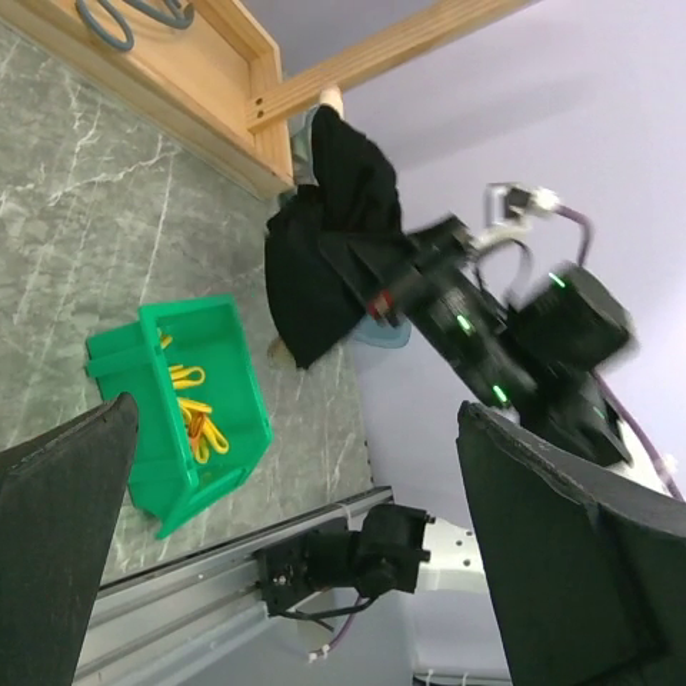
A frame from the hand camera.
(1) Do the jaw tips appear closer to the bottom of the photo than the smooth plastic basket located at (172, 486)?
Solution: No.
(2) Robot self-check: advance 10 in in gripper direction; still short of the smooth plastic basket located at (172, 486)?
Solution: no
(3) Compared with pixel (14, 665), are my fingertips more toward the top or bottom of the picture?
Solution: The fingertips are closer to the top edge than pixel (14, 665).
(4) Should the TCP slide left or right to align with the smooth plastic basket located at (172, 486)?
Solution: To line up with the smooth plastic basket located at (172, 486), the gripper must shift left.
